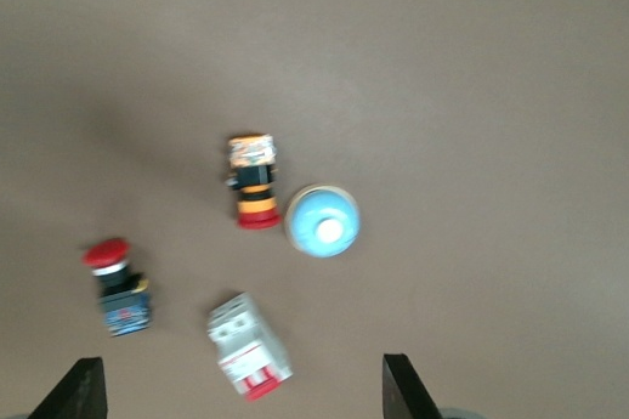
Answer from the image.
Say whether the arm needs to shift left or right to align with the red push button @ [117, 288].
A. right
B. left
B
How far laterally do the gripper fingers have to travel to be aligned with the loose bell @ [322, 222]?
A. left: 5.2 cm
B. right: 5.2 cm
B
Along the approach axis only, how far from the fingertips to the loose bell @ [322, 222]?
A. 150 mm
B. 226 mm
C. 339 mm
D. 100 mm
B
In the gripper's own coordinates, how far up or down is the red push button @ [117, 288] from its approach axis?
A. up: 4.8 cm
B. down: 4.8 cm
B
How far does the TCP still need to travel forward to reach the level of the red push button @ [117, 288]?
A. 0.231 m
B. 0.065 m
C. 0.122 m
A
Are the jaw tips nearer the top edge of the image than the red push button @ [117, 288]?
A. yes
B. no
B
